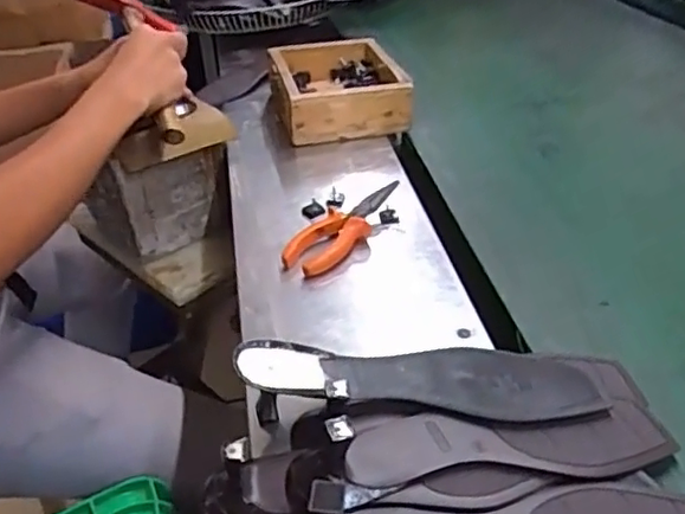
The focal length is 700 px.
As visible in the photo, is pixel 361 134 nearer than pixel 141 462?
No

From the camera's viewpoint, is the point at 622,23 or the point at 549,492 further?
the point at 622,23

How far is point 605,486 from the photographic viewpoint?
1.461 ft

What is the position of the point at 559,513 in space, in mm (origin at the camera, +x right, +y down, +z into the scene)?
(131, 155, 428)

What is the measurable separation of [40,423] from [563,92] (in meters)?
0.780

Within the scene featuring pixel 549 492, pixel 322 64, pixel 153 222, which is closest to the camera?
pixel 549 492

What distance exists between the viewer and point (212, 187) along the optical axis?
0.887 metres

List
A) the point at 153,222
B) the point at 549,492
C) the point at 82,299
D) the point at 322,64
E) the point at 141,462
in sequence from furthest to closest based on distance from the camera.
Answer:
the point at 82,299
the point at 322,64
the point at 153,222
the point at 141,462
the point at 549,492

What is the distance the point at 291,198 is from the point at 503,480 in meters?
0.398

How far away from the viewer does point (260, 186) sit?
30.75 inches

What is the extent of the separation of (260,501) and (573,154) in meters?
0.580

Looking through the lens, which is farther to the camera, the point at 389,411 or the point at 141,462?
the point at 141,462

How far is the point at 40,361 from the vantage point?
729mm

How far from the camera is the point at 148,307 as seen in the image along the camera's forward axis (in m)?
1.151

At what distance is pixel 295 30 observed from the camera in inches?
44.78

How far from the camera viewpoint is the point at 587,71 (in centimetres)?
105.7

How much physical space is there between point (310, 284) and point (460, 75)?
531 mm

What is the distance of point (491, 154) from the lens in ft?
2.742

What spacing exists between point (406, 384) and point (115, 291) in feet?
2.440

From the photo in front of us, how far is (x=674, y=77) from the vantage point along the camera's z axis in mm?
1036

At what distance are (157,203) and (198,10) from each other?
422 mm

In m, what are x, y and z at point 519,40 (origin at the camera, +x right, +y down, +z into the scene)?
(0.299, -0.365, 1.206)

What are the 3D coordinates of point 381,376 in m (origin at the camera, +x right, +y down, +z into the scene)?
(0.028, 0.086, 0.503)
